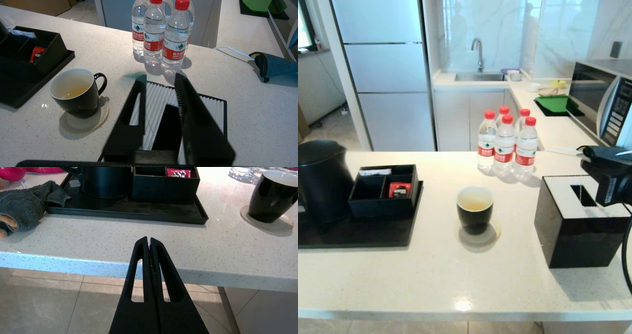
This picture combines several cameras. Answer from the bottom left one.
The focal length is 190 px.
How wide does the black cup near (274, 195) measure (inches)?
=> around 3.4 inches
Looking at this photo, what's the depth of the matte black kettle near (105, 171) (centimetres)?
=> around 42.6 centimetres
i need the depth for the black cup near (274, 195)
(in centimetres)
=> around 39.9 centimetres
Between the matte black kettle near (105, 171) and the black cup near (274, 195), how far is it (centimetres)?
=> around 37.1 centimetres
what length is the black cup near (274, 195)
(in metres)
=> around 0.122 metres
